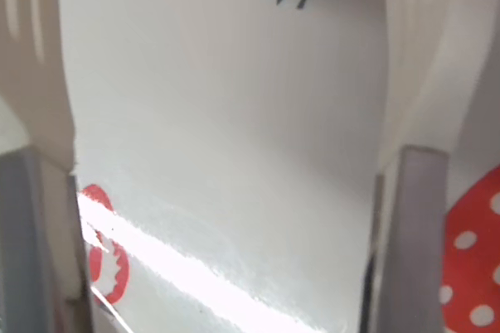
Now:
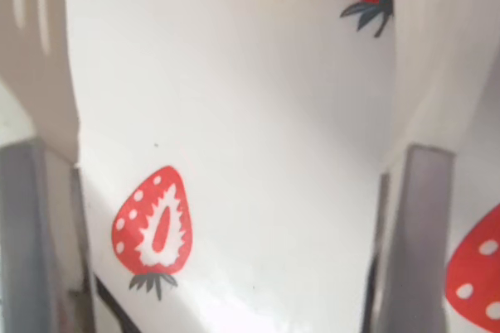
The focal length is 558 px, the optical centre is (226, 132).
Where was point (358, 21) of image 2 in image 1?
out of view
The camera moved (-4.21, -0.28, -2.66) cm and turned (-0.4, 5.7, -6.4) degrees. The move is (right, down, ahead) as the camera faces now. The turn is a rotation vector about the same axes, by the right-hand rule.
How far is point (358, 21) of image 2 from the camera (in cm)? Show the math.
Same point in image 1: out of view, so can't triangulate
Estimated depth ~ 19.0 cm
